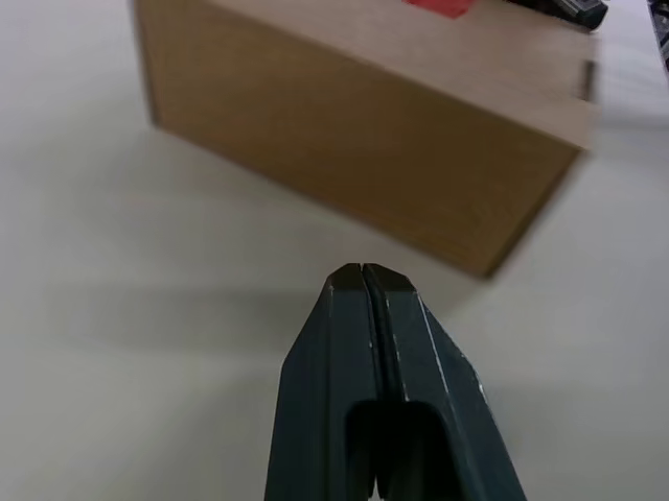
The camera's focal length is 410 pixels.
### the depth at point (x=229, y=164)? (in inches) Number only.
6.2

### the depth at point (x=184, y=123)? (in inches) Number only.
6.3

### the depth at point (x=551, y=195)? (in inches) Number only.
4.5

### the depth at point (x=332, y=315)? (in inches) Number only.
2.7

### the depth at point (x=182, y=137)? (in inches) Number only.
6.5

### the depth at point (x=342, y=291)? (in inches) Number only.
2.9

